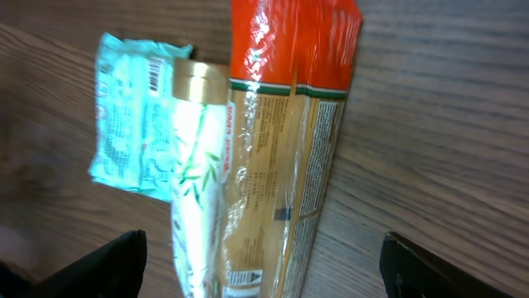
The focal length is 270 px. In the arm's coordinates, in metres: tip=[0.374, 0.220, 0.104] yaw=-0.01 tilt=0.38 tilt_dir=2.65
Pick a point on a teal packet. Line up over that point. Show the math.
Teal packet: at (133, 165)
Going straight down, the gripper lands at: (304, 174)
Gap right in the image ≈ -0.146 m
Gap up in the image ≈ -0.014 m (as if seen from straight overhead; perspective puts the point's pixel above the landing spot)
Image right, in the arm's axes = (cos(yaw), sin(yaw)) = (cos(-0.01), sin(-0.01)) = (1.000, -0.010)
Image up, in the arm's axes = (-sin(yaw), cos(yaw)) = (0.010, 1.000)
Move = gap right · image right + gap up · image up = -0.146 · (1.000, -0.010) + (-0.014) · (0.010, 1.000) = (-0.146, -0.013) m
Target = tip + move = (0.374, 0.220) + (-0.146, -0.013) = (0.228, 0.207) m
Length of the move = √((-0.146)² + (-0.013)²) = 0.147 m
Lined up to begin with (within 0.02 m)? 0.147 ≥ 0.02, so no
